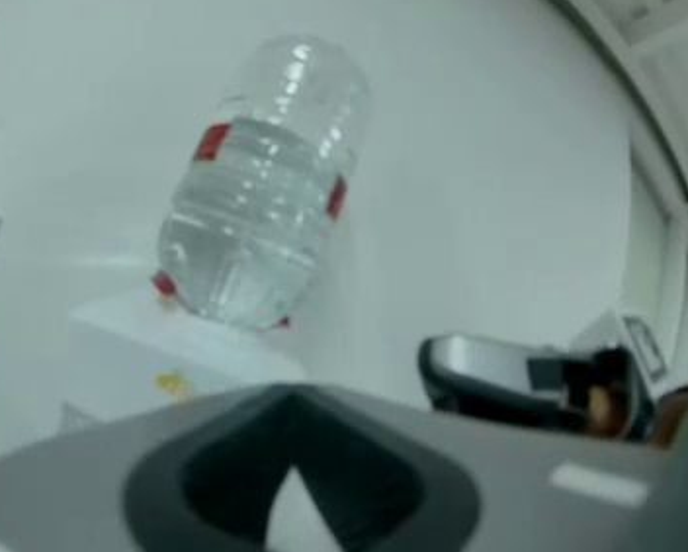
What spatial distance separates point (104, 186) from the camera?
46.6 centimetres

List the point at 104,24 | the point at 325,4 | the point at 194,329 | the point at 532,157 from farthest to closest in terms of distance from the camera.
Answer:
the point at 532,157, the point at 325,4, the point at 104,24, the point at 194,329

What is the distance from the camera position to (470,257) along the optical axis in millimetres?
790

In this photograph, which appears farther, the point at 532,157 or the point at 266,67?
the point at 532,157

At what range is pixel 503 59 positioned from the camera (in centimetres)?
84.1

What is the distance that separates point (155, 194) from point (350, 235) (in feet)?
1.424

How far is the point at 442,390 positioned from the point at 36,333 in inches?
29.74

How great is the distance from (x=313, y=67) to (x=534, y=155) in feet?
2.858

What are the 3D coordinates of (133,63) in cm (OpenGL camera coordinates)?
(-46.2, 47.7, -45.4)

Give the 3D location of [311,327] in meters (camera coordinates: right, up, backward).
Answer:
(-0.068, -0.114, -0.640)

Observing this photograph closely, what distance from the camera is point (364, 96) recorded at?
0.427 metres

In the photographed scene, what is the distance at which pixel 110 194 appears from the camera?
0.473 meters

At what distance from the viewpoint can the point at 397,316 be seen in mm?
718

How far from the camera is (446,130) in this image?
74.7 centimetres

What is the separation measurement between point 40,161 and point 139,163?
0.808 feet

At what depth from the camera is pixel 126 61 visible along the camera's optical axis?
1.464 feet

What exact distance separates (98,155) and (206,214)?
0.412 m

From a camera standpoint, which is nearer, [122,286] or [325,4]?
[122,286]

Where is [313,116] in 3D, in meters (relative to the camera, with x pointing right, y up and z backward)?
(-0.036, 0.216, -0.364)

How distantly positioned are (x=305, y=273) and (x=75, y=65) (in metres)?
0.731

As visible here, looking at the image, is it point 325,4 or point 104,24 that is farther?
point 325,4

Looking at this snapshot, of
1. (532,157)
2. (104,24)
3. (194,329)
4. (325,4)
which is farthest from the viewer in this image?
(532,157)

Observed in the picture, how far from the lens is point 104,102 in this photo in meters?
0.442
